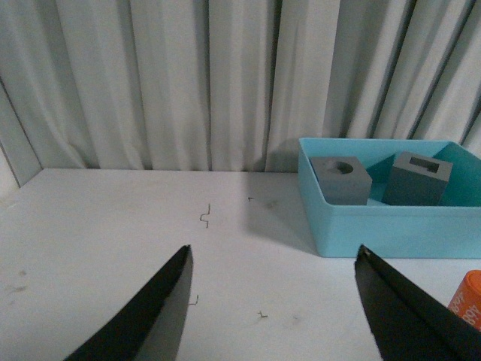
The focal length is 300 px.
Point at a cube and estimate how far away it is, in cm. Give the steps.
Position in the image: (344, 180)
Opposite edges: (318, 180), (371, 180)
Apparent size = 371 - 318 = 53 px
True size ≈ 8.7 cm
Depth = focal length · true size / apparent size = 300 · 8.7 / 53 = 49.2 cm
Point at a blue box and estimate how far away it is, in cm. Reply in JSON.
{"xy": [418, 238], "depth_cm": 42.8}
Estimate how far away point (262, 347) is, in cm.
34.0
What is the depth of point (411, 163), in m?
0.579
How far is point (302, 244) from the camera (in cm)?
48.4
